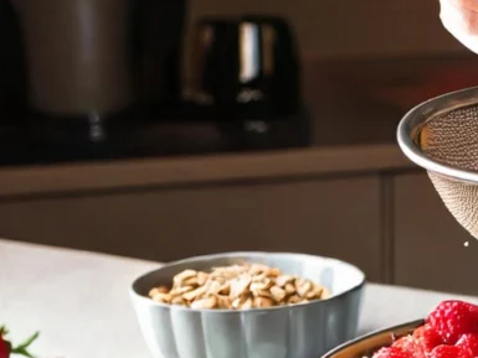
camera-to-gray ceramic bowl located at (250, 328) distance - 951 millimetres.
